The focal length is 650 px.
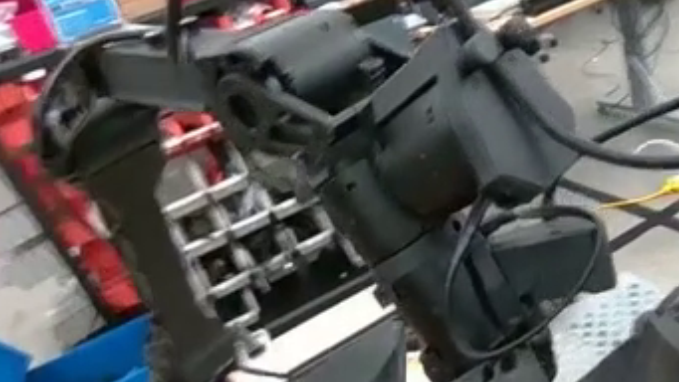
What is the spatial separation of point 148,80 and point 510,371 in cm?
27.5

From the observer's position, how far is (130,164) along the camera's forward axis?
52.5 cm

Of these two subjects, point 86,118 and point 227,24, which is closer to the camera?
point 86,118

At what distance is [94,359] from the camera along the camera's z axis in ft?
8.326

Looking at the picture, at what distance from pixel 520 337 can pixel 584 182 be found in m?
2.673

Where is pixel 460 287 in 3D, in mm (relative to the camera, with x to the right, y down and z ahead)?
(59, 46, 300)

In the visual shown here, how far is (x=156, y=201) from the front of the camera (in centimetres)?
55.8

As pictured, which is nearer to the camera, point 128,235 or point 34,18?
point 128,235

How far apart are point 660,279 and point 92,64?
196.1 cm

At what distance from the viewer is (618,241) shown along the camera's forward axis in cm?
224.3

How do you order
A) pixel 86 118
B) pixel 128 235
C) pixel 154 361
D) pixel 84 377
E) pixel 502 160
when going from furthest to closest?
pixel 84 377 > pixel 154 361 > pixel 128 235 > pixel 86 118 > pixel 502 160

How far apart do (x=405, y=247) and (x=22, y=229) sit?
8.746 feet

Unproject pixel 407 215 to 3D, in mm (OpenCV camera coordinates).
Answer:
(33, 12, 300)

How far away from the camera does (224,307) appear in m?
2.409

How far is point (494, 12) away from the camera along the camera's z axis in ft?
8.646

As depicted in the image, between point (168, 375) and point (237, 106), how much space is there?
410mm

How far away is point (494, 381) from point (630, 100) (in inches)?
132.54

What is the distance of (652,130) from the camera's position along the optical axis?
114.74 inches

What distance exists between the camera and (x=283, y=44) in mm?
318

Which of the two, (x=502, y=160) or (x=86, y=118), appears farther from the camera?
(x=86, y=118)

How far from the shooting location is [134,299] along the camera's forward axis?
107.36 inches

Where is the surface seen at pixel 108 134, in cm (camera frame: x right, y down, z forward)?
(-16.0, -3.9, 49.7)

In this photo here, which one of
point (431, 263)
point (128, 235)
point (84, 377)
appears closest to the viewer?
point (431, 263)
